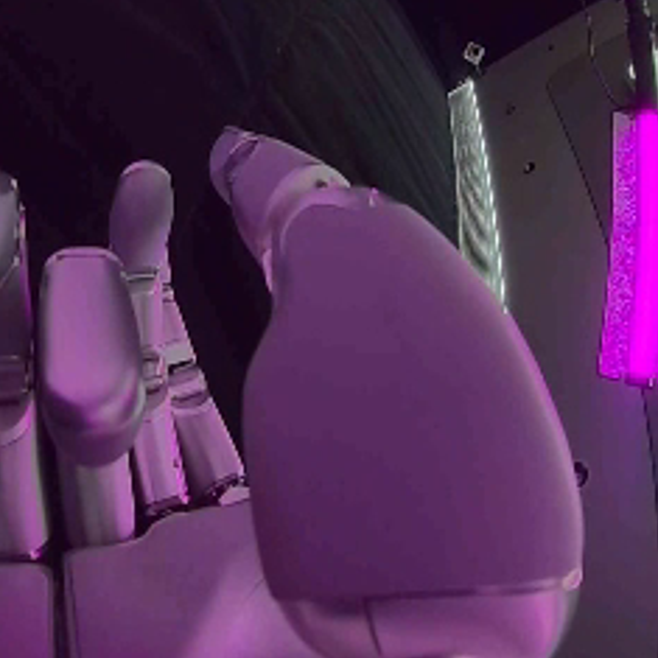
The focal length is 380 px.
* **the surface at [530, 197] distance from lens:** 1.91 meters
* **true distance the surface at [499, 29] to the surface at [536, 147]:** 0.99 meters
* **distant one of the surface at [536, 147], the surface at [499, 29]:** the surface at [499, 29]
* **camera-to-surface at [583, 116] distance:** 1.79 meters
